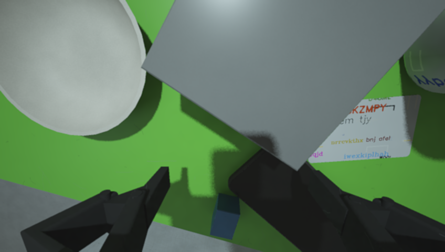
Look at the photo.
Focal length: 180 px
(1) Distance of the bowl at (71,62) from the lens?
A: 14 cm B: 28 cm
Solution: A
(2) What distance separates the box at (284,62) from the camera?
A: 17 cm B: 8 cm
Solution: B
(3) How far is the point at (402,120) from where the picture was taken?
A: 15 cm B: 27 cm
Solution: A
